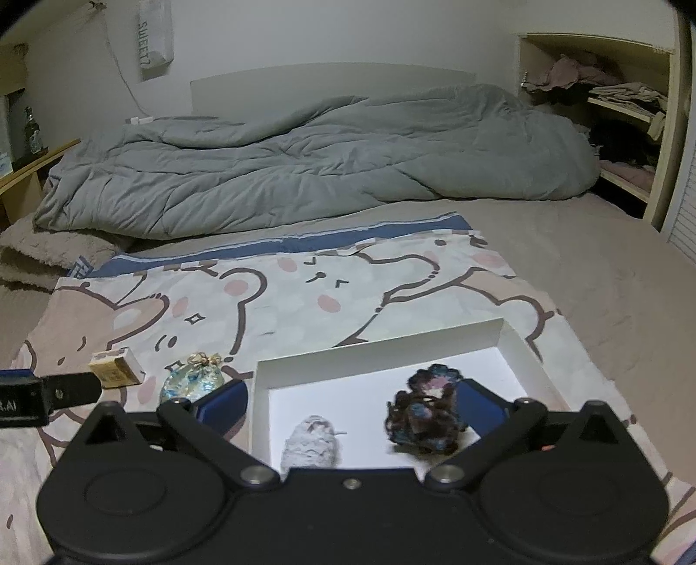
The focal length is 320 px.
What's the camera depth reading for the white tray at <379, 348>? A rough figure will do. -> 38 centimetres.
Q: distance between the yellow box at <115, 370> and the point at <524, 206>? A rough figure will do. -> 101 centimetres.
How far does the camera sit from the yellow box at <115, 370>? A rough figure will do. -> 35 centimetres.
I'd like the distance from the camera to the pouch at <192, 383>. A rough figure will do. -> 34 centimetres.
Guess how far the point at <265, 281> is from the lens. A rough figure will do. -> 54 centimetres.
